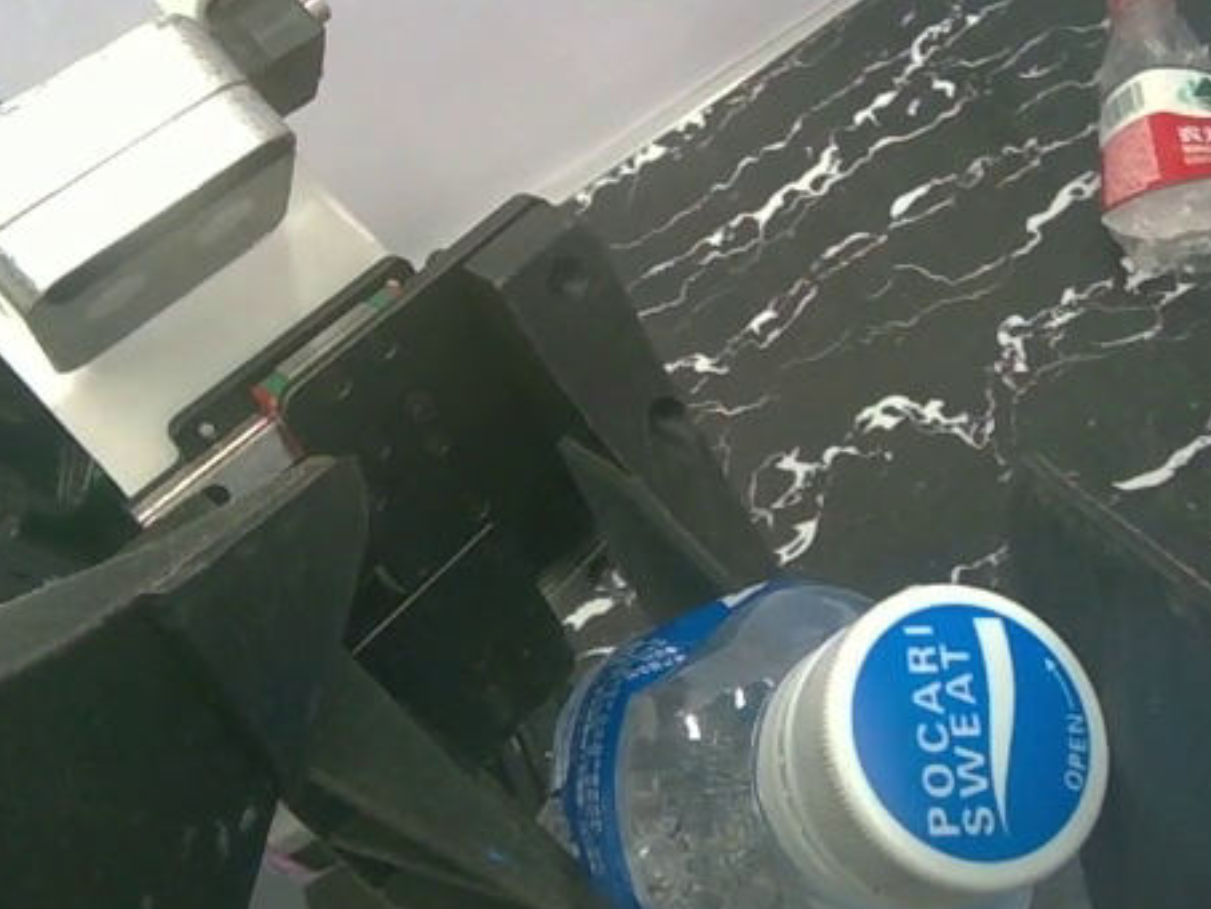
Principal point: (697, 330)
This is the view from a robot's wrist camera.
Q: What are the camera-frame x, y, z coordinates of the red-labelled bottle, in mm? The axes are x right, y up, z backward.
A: (217, 70, -510)
